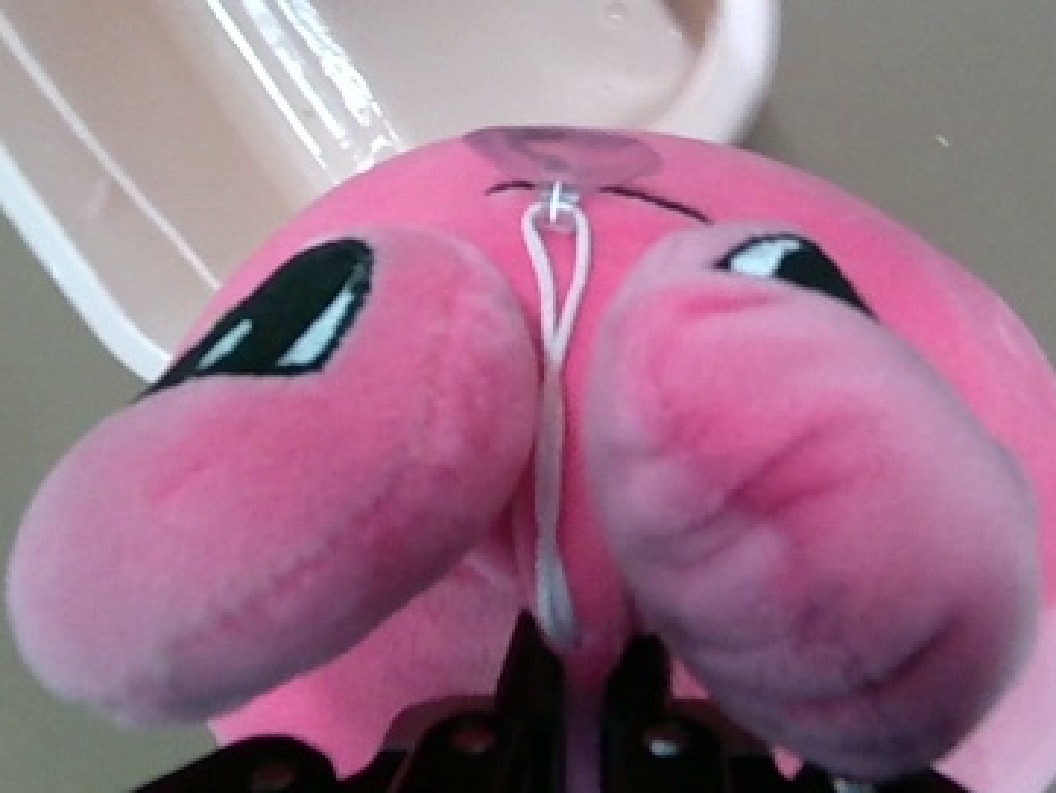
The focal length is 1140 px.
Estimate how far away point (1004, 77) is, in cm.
45.6
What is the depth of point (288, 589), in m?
0.10
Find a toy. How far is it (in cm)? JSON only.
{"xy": [609, 381], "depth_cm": 11.4}
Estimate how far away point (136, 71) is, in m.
0.43
